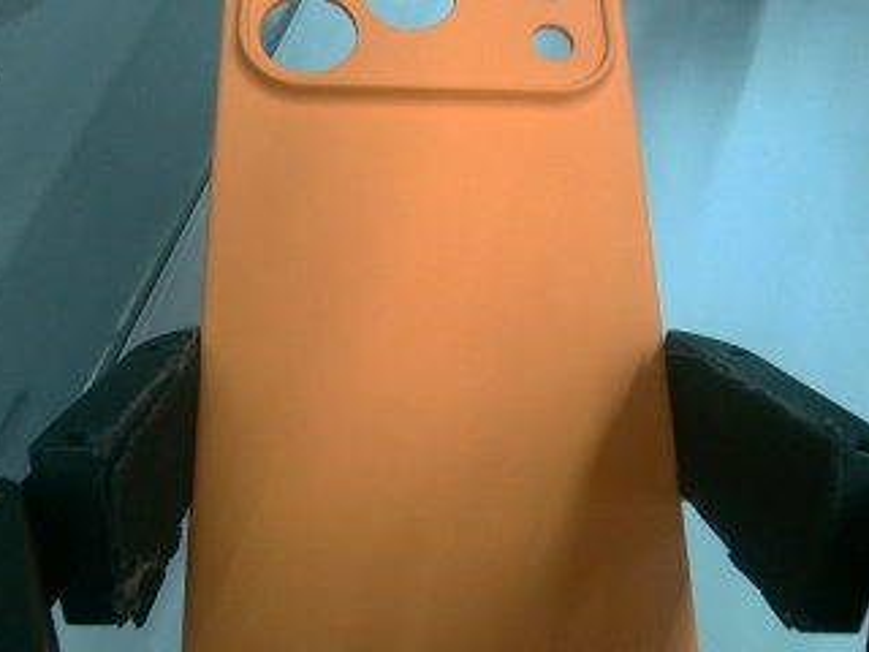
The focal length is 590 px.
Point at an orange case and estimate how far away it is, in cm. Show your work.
Position in the image: (435, 509)
Edges: (205, 326), (658, 326)
Size in pixels = 658 - 205 = 453 px
Real size ≈ 7.0 cm
Distance from the camera = focal length × real size / size in pixels = 590 × 7.0 / 453 = 9.1 cm
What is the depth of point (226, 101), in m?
0.096
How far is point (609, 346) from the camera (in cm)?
9.1
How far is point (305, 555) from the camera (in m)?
0.082
